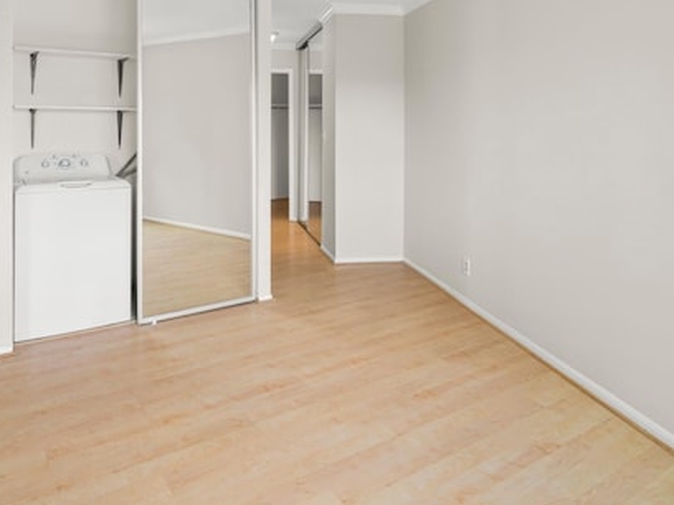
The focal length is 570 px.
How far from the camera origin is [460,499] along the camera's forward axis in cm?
211

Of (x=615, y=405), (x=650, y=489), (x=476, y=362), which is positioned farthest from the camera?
(x=476, y=362)

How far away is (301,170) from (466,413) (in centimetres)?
554

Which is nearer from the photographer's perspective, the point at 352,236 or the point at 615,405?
the point at 615,405

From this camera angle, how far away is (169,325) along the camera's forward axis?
3.91 meters

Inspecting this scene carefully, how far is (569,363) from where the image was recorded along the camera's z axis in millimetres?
3302

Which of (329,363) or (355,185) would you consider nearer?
(329,363)

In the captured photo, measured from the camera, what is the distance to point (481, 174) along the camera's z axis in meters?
4.33

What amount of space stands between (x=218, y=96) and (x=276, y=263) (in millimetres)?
2231

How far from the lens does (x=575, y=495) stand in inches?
85.5

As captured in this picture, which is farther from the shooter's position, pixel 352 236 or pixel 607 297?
pixel 352 236

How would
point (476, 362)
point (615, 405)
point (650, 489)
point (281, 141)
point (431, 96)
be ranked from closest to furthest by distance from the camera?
point (650, 489) < point (615, 405) < point (476, 362) < point (431, 96) < point (281, 141)

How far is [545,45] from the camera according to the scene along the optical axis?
346 centimetres

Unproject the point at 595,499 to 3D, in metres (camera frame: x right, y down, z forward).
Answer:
(0.93, 0.90, 2.16)

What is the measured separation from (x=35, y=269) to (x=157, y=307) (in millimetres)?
883

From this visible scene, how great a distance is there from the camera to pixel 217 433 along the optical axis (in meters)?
2.50

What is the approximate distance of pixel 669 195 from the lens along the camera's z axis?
102 inches

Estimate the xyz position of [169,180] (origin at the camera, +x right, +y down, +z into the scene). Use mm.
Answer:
(-1180, -503, 3894)

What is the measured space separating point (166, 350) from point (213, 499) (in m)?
1.58

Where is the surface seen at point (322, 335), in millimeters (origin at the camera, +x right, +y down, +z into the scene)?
(-103, 559, 3803)

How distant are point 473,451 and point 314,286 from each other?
2759mm

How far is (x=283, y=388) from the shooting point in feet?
9.76

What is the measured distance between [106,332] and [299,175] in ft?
15.3
